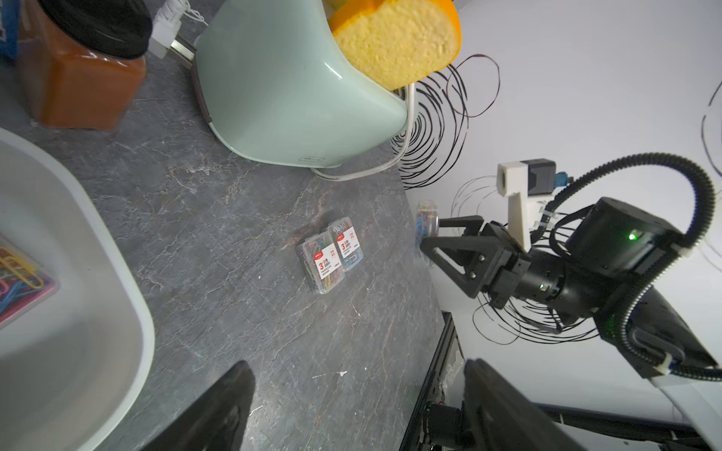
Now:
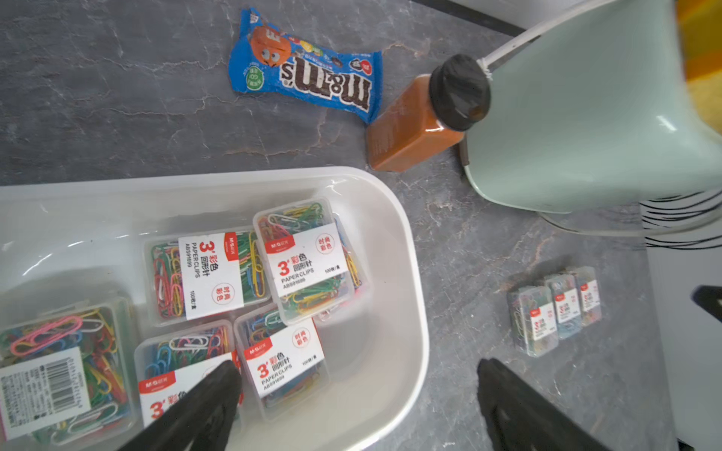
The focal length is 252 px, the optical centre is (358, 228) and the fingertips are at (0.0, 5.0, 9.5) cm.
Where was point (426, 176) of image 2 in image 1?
[160, 137]
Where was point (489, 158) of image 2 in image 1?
[231, 110]
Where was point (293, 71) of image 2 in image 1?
out of view
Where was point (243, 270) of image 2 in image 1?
out of view
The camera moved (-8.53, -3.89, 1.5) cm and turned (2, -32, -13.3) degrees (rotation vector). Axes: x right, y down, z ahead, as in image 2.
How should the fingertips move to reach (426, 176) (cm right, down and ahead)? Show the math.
Match in image 1: (160, 137)
Lens distortion: small
Corrected for the turn = (160, 137) rotated by (-2, 32, 13.3) degrees = (349, 144)
Disparity in x = 349 - 426 = -77 px
Pixels from centre = 349 - 358 = -9 px
Depth = (focal length * move right - pixels from centre * move ahead) / disparity = (252 * (-8.53) - (-9) * 1.5) / (-77) = (-2149.56 - (-13.5)) / (-77) = -2136.06 / (-77) = 27.7 cm
Right of the camera: about 7.5 cm
Down from the camera: about -5.3 cm
From the fingertips = (right, down, depth) - fingertips = (7.5, -5.3, 27.7) - (0.0, 5.0, 9.5) = (7.5, -10.3, 18.2) cm
Between the fingers? no
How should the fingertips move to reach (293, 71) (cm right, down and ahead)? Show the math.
Match in image 1: out of view, so can't triangulate
Depth: about 20.3 cm
Right of the camera: about -5.2 cm
Down from the camera: about -11.9 cm
From the fingertips = (right, down, depth) - fingertips = (-5.2, -11.9, 20.3) - (0.0, 5.0, 9.5) = (-5.2, -16.9, 10.8) cm
Between the fingers? no
